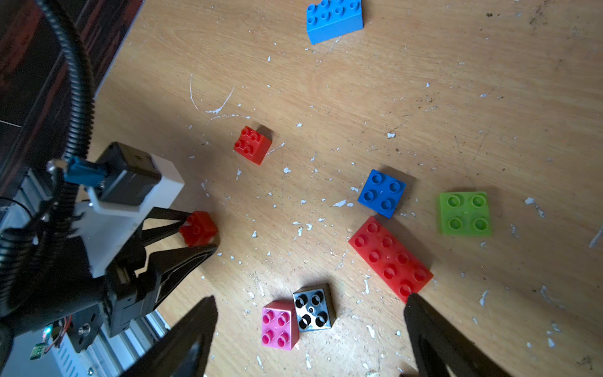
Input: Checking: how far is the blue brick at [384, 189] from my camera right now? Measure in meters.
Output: 0.187
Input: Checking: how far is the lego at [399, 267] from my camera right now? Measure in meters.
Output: 0.173
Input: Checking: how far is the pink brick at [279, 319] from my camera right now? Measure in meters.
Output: 0.197
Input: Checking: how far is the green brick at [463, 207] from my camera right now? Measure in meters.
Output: 0.165
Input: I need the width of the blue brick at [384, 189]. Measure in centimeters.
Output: 3.1
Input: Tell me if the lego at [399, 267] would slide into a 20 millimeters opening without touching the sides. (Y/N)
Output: N
